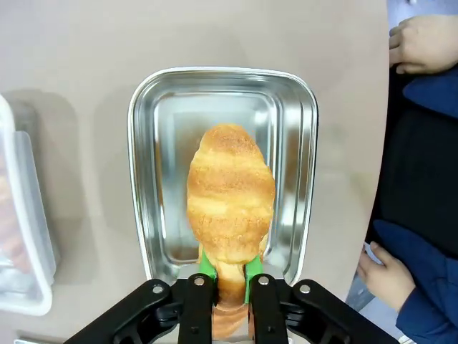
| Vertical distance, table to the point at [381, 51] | 0 cm |
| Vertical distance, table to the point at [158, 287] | 13 cm |
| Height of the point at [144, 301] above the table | 14 cm |
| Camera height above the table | 22 cm |
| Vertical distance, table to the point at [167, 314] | 14 cm |
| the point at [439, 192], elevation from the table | 4 cm |
